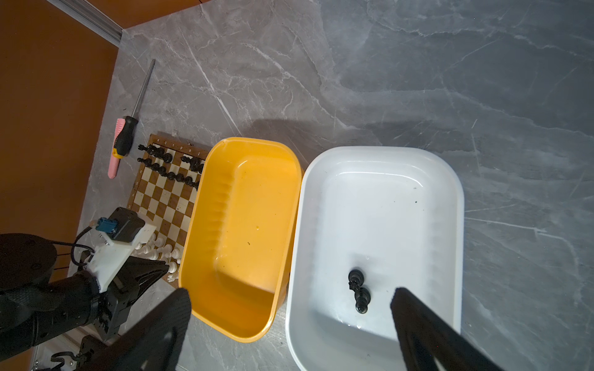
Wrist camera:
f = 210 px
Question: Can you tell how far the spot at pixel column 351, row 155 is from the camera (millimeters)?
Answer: 250

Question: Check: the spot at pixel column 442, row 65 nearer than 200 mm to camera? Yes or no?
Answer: no

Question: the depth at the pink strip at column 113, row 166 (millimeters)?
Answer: 514

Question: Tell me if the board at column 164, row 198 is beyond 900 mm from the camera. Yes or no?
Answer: no

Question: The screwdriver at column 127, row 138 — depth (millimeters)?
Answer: 500

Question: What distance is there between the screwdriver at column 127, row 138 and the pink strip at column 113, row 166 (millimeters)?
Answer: 78

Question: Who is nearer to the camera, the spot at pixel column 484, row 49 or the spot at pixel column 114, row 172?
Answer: spot at pixel column 484, row 49

